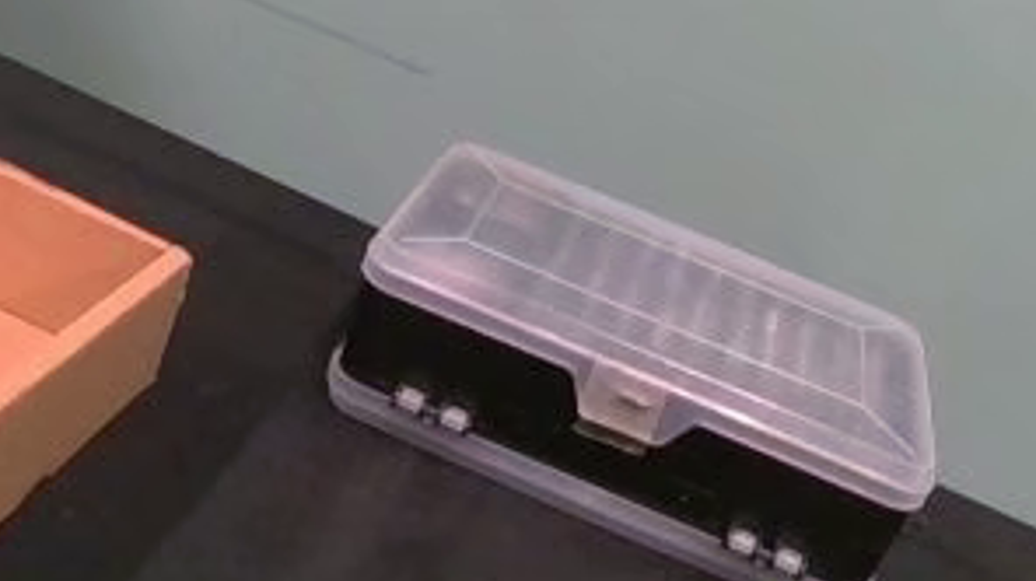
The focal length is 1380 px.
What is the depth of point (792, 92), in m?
0.668
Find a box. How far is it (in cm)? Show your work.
Location: (624, 369)
Opposite edges: (366, 263), (925, 495)
Size in pixels = √((925 - 366)² + (495 - 263)²) = 605 px
Real size ≈ 15.0 cm
Distance from the camera = focal length · real size / size in pixels = 1380 · 15.0 / 605 = 34.2 cm
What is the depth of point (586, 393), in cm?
35.1
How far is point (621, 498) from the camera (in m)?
0.360
